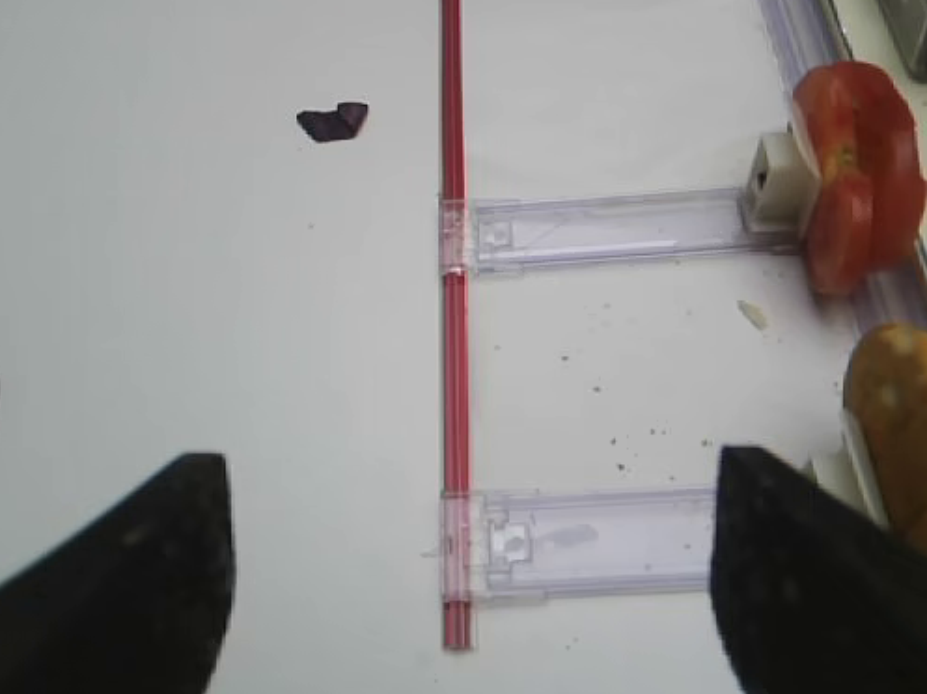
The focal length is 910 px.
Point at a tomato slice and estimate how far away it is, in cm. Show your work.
Position in the image: (834, 243)
Endpoints: (838, 176), (838, 293)
Apparent size = 293 - 176 = 117 px
Physical size ≈ 4.4 cm
Depth = focal length · physical size / apparent size = 910 · 4.4 / 117 = 34.2 cm
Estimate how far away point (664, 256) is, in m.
0.394
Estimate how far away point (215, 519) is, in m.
0.113
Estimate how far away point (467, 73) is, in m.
0.466
